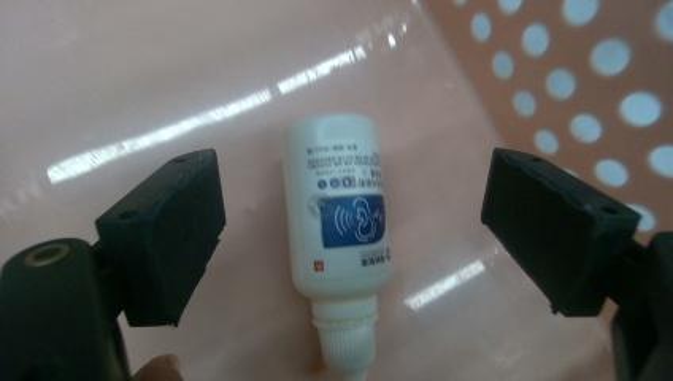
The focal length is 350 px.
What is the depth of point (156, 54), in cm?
12.4
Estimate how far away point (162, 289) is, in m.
0.07
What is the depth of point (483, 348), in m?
0.13
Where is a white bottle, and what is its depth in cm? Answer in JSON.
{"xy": [332, 162], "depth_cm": 9.7}
